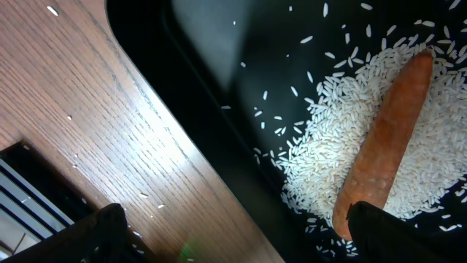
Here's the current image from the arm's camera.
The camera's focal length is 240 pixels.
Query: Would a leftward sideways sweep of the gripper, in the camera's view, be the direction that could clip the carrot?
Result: No.
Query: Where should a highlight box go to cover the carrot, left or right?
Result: Right.
